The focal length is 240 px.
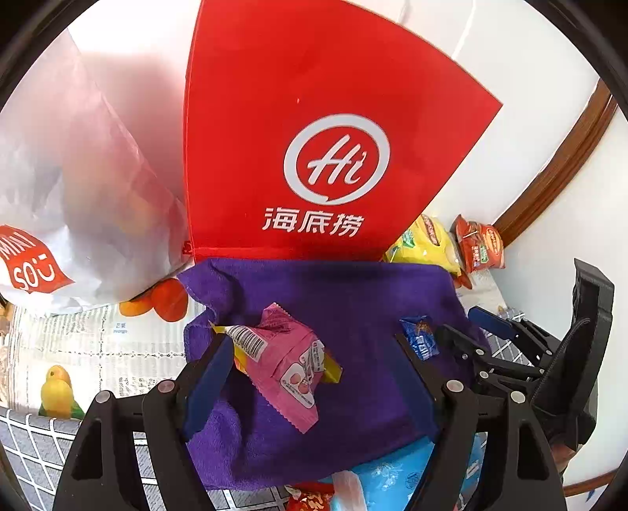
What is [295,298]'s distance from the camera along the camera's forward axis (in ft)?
0.858

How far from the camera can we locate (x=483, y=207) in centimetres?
45.8

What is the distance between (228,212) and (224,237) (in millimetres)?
31

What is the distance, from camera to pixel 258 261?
241mm

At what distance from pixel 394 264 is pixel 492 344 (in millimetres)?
253

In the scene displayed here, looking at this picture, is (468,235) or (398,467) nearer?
(398,467)

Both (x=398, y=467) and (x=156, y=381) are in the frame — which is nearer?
(x=398, y=467)

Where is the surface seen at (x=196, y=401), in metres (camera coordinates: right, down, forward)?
(-0.040, 0.049, 0.065)

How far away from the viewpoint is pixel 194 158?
0.139m

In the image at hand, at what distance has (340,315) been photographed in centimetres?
26.7

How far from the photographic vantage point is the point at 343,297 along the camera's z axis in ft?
0.918

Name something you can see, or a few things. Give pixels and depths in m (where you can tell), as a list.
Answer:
- white plastic bag (74, 189)
- purple towel (354, 299): 0.283 m

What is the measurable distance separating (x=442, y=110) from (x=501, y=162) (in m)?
0.342

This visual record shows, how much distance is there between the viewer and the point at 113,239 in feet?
0.451

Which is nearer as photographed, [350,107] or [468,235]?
[350,107]

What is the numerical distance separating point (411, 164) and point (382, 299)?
0.174m

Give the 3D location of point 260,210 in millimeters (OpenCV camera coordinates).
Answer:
(-44, -38, 198)

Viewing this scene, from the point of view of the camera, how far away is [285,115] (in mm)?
135
